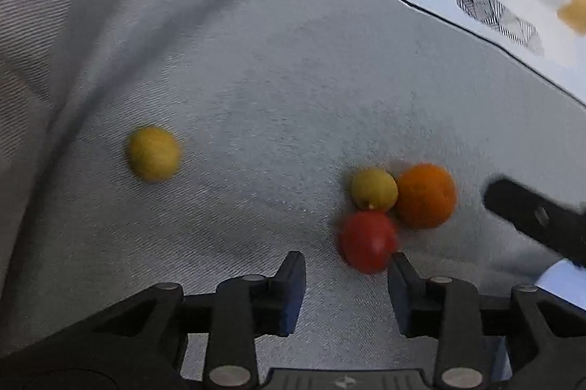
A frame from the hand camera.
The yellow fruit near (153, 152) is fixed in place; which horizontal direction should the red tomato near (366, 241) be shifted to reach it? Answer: left
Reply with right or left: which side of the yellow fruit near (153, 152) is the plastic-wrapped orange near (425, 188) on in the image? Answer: right
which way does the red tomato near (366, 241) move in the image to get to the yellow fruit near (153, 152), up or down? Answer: up
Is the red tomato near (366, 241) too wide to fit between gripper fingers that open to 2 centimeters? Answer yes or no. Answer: yes
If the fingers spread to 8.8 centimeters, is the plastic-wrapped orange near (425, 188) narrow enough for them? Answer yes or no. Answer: yes
